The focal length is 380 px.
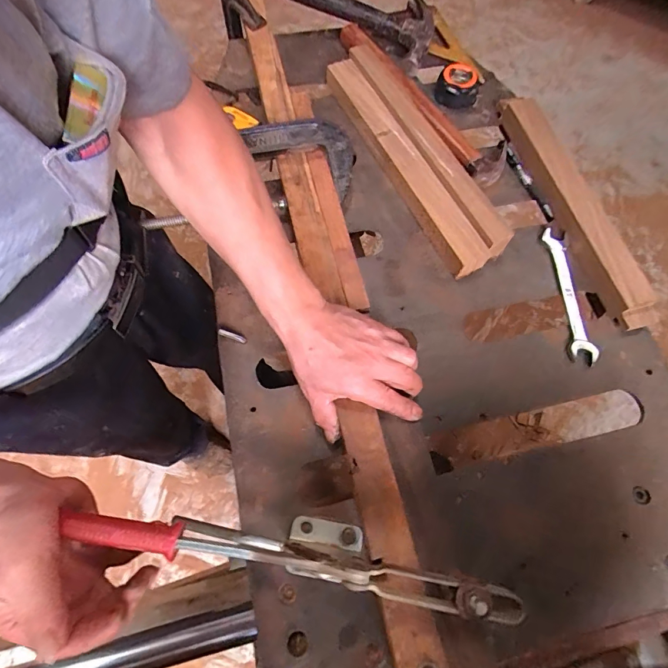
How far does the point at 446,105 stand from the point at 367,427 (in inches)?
20.40

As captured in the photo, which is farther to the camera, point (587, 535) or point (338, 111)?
point (338, 111)

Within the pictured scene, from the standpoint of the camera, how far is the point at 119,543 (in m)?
0.274

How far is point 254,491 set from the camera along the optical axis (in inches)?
15.28

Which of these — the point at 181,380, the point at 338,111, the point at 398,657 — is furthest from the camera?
the point at 181,380

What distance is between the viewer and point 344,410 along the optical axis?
0.378 metres

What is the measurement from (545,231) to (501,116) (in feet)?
0.670

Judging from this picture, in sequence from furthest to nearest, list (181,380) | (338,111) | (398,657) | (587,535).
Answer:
(181,380) → (338,111) → (587,535) → (398,657)

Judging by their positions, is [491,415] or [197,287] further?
[197,287]

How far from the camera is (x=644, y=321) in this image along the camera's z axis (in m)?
0.453

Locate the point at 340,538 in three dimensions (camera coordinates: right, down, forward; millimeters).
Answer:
(6, 199, 372)

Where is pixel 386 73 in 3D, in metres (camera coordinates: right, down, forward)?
(0.079, -0.389, 0.571)

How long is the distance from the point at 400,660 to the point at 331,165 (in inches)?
20.48

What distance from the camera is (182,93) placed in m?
0.288

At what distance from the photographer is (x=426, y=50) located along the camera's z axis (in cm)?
61.2

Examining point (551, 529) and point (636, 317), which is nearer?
point (551, 529)

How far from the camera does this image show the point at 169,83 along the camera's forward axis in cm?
27.8

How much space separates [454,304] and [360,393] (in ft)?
0.623

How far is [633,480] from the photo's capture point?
40.2cm

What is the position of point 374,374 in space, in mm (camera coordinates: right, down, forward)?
(38, 39, 363)

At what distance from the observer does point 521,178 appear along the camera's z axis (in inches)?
20.70

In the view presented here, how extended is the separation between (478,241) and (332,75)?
1.179ft

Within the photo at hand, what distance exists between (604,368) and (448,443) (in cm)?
20.9
